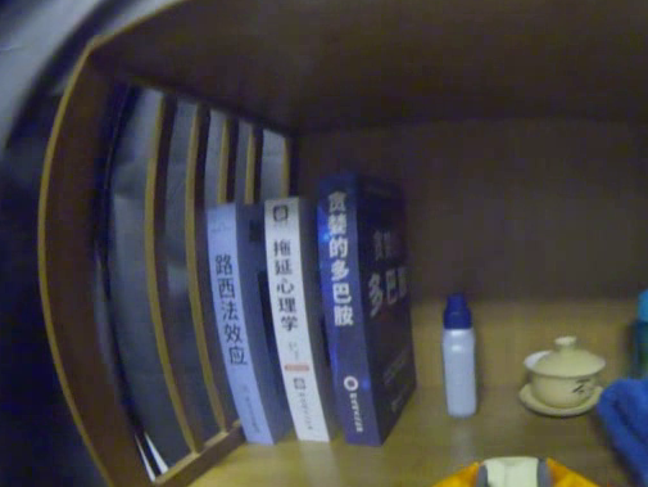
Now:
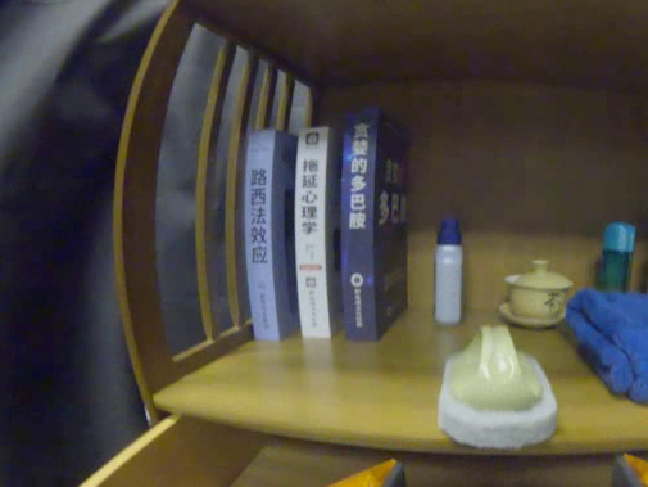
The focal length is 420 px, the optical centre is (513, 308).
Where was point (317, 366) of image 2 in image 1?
[318, 486]
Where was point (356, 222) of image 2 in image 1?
[342, 318]
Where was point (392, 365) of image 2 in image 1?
[402, 483]
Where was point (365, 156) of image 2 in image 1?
[344, 234]
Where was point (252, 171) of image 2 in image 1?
[215, 257]
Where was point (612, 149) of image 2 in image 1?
[638, 192]
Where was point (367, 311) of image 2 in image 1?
[367, 415]
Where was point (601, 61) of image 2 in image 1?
[620, 89]
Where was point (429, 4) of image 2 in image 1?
[400, 32]
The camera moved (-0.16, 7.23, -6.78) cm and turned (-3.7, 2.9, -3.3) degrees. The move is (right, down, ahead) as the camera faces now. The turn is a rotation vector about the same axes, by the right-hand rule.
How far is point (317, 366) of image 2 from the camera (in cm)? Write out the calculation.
Same point in image 1: (318, 486)
Lens distortion: too large to triangulate
Depth by eye ≈ 33.5 cm
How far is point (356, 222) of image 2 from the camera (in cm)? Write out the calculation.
Same point in image 1: (342, 318)
Lens distortion: too large to triangulate
Depth by eye ≈ 38.4 cm
